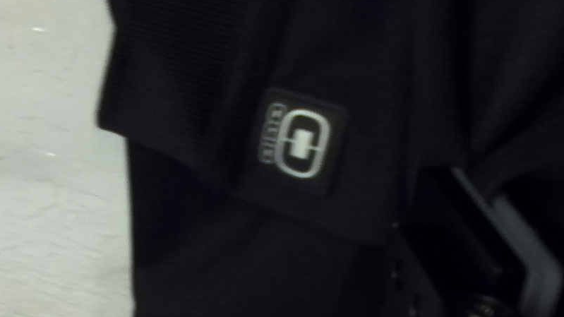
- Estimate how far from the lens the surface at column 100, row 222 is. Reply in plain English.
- Somewhere near 22.5 centimeters.
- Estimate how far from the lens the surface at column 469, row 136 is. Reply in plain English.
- Somewhere near 17.5 centimeters.
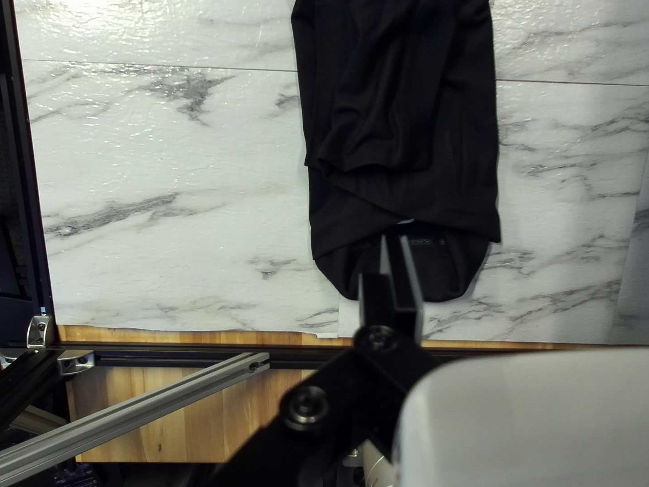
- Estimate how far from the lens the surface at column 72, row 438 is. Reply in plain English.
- Somewhere near 38.0 centimeters.
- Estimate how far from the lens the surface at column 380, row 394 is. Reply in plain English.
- Somewhere near 10.1 centimeters.
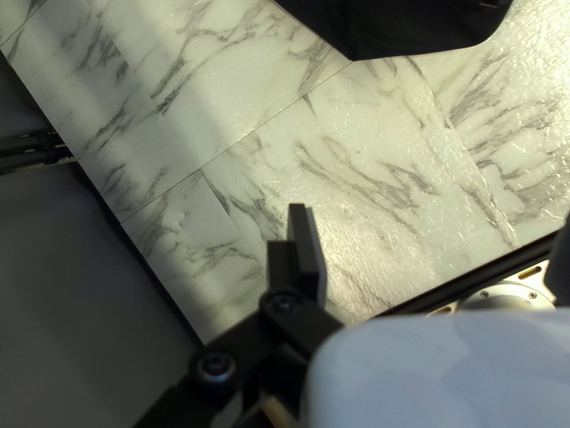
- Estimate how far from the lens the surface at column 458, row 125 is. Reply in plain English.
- Somewhere near 53.7 centimeters.
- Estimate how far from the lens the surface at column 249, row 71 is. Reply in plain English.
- Somewhere near 55.9 centimeters.
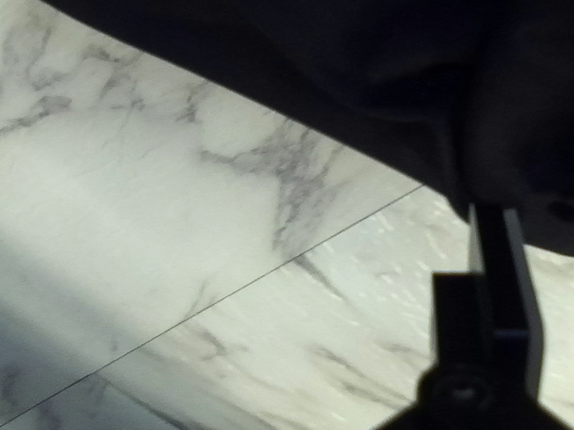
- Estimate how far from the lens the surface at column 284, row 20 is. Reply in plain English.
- Somewhere near 21.5 centimeters.
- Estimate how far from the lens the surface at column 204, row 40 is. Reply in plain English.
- Somewhere near 24.1 centimeters.
